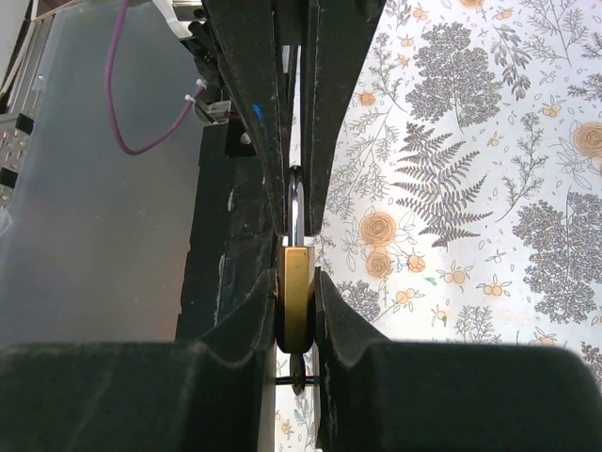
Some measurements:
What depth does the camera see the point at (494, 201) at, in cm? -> 38.7 centimetres
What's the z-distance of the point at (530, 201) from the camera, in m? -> 0.376 metres
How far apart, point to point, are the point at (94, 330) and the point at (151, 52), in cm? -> 46.4 centimetres
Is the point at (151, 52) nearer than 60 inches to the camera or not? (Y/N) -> Y
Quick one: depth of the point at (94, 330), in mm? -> 498 millimetres
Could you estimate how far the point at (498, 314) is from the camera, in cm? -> 35.5 centimetres
